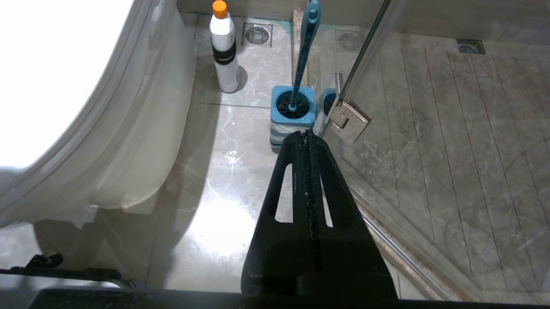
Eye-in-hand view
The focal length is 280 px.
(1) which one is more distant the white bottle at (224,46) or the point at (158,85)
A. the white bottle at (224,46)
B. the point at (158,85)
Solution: A.
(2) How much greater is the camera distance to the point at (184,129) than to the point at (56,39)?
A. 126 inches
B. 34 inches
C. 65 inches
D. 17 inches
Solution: D.
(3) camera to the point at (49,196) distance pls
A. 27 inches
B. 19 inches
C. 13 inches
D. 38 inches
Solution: C.
